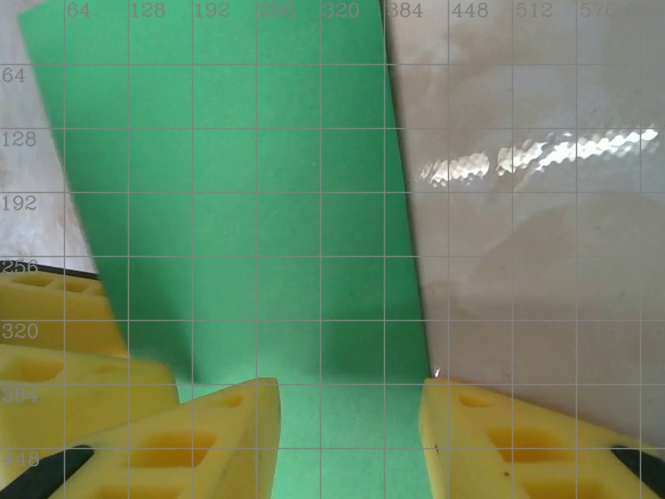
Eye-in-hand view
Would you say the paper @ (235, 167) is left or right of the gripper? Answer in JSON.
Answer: {"value": "left"}
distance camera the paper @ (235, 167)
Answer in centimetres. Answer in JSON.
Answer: {"value_cm": 10.4}
